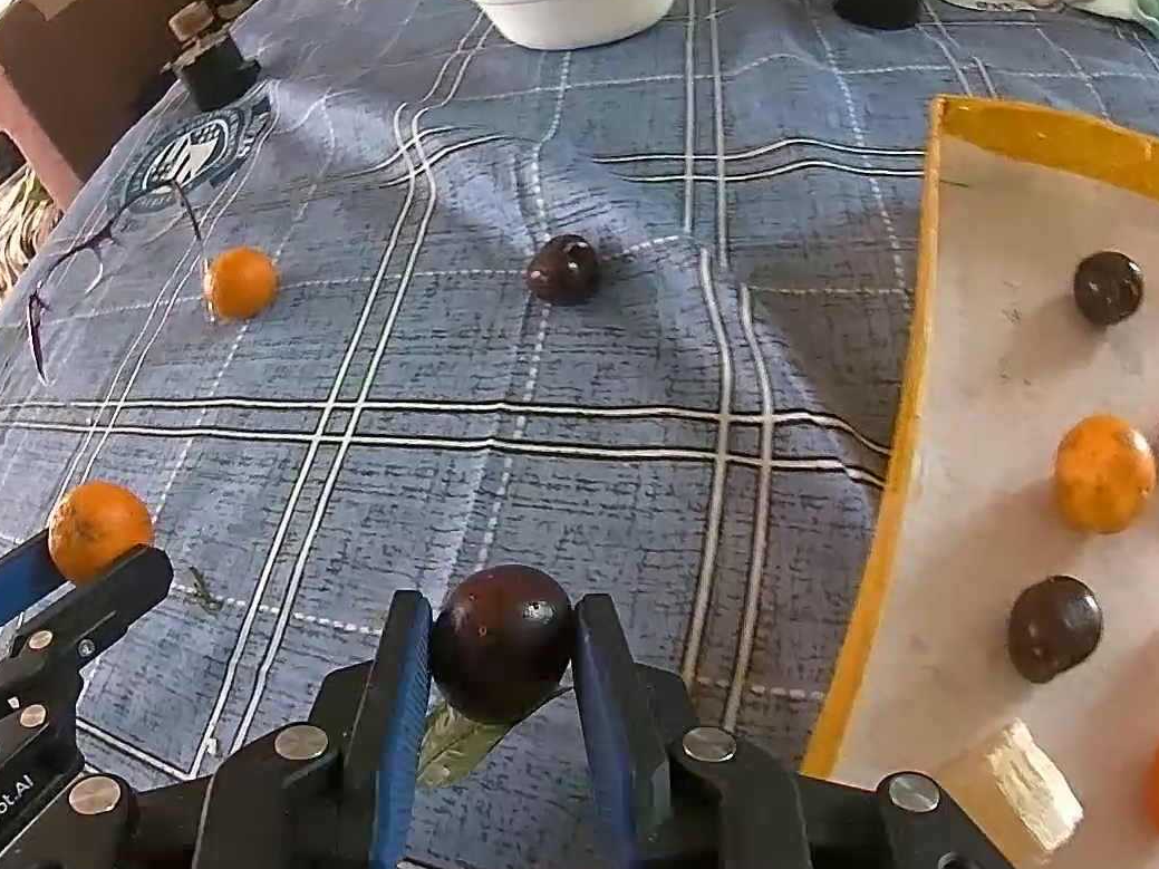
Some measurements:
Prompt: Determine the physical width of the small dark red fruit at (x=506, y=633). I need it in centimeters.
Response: approx. 2.3 cm

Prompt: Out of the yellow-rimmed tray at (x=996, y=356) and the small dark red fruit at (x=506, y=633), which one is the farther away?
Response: the yellow-rimmed tray

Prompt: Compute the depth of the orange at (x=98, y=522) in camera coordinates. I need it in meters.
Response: approx. 0.172 m

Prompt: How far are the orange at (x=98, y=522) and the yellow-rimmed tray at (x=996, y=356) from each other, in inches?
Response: approx. 11.3 in

